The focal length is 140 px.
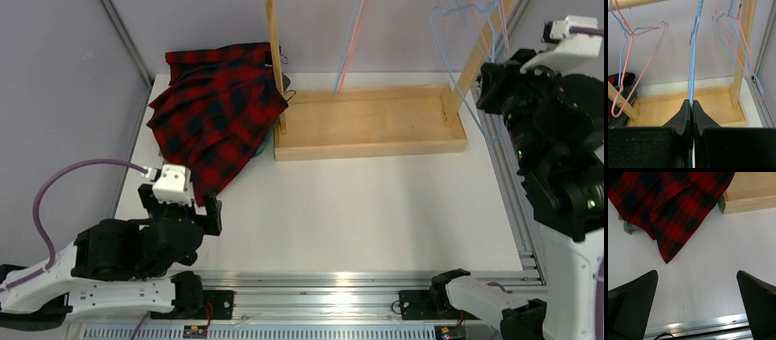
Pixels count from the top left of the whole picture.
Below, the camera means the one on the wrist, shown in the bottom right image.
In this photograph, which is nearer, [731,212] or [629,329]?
[629,329]

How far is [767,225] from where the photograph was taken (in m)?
0.458

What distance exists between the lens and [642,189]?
1.144 ft

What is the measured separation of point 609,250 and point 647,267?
139mm

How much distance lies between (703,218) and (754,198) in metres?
0.207

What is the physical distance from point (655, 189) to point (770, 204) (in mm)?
386

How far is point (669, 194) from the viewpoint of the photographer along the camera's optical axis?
1.072 feet

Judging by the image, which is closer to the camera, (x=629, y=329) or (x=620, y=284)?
(x=629, y=329)

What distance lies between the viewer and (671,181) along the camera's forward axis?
12.87 inches

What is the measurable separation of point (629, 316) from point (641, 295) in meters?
0.021

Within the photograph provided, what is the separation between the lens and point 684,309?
37.9 cm

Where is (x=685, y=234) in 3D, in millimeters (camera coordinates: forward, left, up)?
(377, 16, 59)

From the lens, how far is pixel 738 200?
1.437 ft

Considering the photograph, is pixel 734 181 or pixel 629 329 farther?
pixel 734 181

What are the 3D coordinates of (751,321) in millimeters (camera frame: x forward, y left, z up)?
(112, -51, -56)

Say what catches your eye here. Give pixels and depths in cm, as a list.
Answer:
- skirt (668,207): 34.9 cm

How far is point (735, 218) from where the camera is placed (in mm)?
473

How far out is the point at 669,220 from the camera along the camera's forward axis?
0.353 metres
